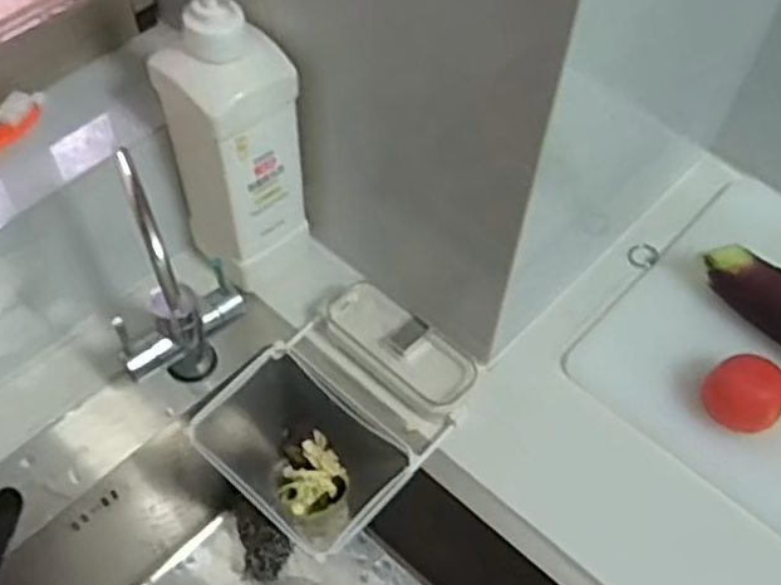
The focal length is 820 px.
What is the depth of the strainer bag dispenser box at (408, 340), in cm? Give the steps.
Edge pixels: (333, 297), (460, 398)
Real span ≈ 13.9 cm
Span in the image = √((460 - 333)² + (398 - 297)²) = 162 px
Depth = focal length × real span / span in the image = 820 × 13.9 / 162 = 70.4 cm
